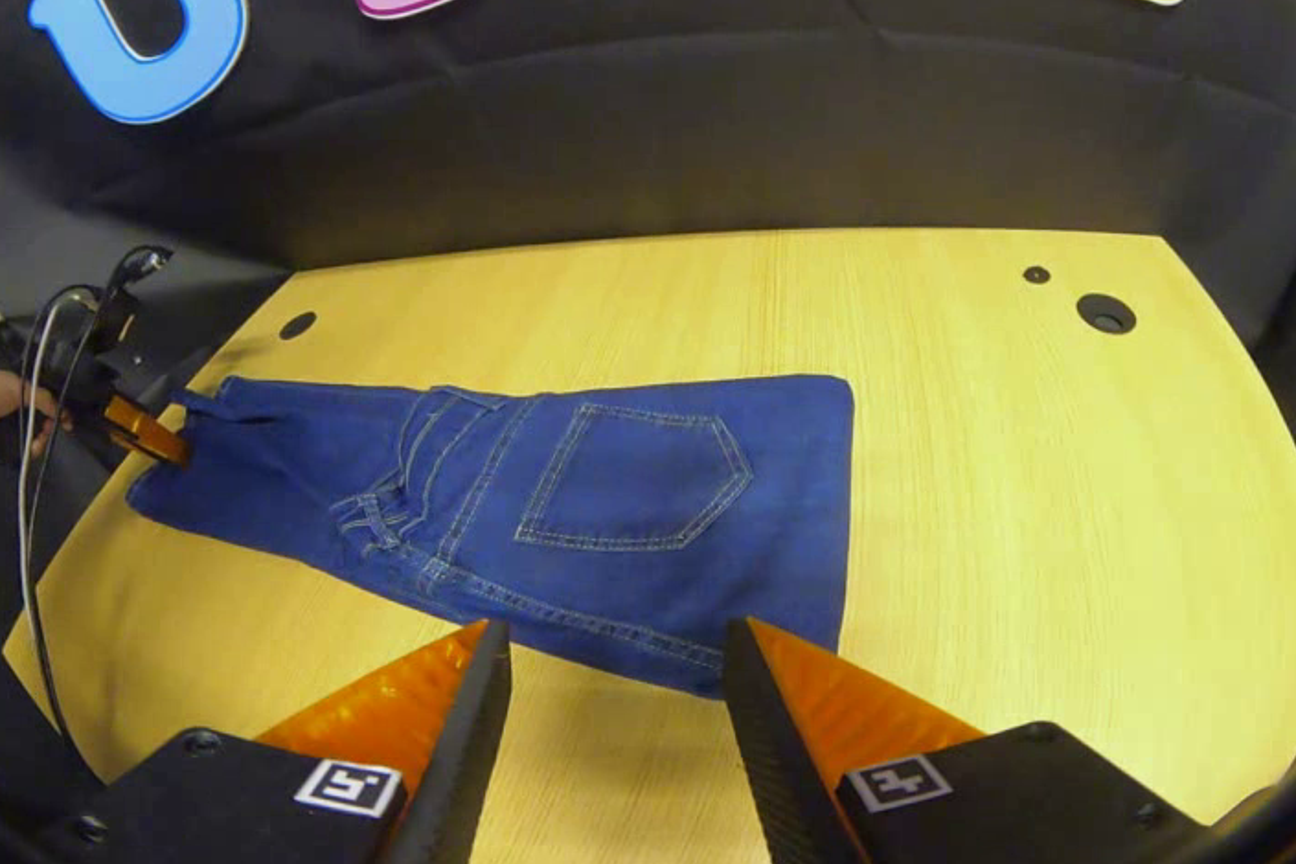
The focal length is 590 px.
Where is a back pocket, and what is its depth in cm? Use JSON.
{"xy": [629, 480], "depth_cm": 36.1}
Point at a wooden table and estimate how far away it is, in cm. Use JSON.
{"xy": [1035, 545], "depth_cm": 25.5}
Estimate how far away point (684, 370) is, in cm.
44.7
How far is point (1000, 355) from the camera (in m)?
0.377
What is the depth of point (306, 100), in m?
0.484
